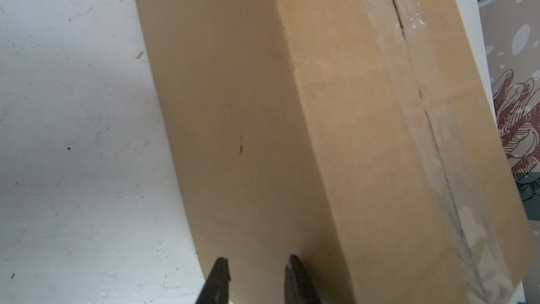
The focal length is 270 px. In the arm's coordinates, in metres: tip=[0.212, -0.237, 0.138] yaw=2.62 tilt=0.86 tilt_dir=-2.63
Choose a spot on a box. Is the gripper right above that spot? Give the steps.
Box: at (338, 151)
Going straight down, the gripper lands at: (166, 225)
Gap right in the image ≈ 0.014 m
Gap up in the image ≈ 0.036 m
Image right, in the arm's axes = (cos(yaw), sin(yaw)) = (cos(2.62), sin(2.62)) = (-0.867, 0.498)
Image up, in the arm's axes = (-sin(yaw), cos(yaw)) = (-0.498, -0.867)
Move = gap right · image right + gap up · image up = 0.014 · (-0.867, 0.498) + 0.036 · (-0.498, -0.867) = (-0.030, -0.024) m
New position = tip + move = (0.212, -0.237) + (-0.030, -0.024) = (0.182, -0.261) m
Length of the move = √((-0.030)² + (-0.024)²) = 0.038 m
Lined up (within 0.02 m)? 0.038 ≥ 0.02, so no
